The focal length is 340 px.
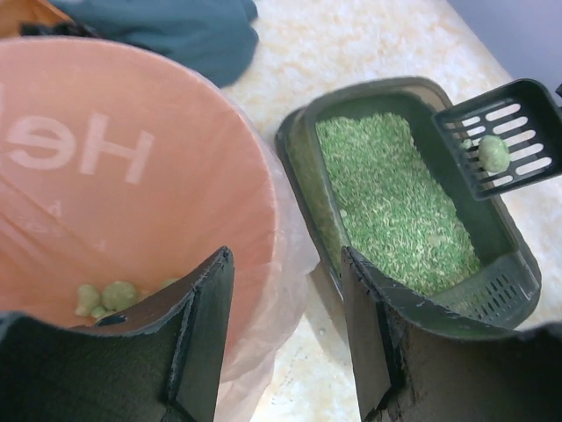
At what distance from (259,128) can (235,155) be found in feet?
0.973

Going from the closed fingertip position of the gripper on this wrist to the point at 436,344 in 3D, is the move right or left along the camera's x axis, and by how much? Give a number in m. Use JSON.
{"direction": "right", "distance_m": 0.023}

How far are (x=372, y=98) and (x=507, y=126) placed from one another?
0.185 metres

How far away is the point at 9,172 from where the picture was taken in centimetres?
23.7

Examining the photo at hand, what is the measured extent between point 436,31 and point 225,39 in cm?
45.2

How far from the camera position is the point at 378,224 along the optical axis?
432 millimetres

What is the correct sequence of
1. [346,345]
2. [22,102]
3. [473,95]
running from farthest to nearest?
[473,95], [346,345], [22,102]

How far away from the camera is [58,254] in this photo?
30.2 cm

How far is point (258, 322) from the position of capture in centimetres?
17.4

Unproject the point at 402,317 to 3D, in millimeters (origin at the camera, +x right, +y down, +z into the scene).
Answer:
(25, 23, 74)

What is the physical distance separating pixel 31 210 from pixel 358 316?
0.881 feet

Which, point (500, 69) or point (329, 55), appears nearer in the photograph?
point (329, 55)

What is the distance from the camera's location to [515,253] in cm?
41.4

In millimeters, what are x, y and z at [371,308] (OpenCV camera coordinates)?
(24, 27, 95)

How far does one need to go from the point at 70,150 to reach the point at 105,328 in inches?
9.25

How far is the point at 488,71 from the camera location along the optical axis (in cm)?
66.4

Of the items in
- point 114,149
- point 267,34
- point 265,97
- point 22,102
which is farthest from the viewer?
point 267,34

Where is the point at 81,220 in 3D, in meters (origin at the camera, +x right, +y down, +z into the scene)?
(-0.175, 0.008, 0.292)

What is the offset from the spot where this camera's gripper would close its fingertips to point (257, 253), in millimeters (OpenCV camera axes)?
(-17, 5, 52)

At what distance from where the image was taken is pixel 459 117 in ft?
1.109

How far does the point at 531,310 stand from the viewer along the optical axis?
1.311ft

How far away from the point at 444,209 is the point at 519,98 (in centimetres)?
18.1

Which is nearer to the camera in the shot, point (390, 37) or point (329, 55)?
point (329, 55)

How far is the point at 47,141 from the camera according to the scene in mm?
242

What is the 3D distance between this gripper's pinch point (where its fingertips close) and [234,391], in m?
0.091

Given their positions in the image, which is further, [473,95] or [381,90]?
[473,95]

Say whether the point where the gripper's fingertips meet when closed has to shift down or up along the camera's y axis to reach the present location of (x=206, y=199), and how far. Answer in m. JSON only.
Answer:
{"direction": "up", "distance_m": 0.029}
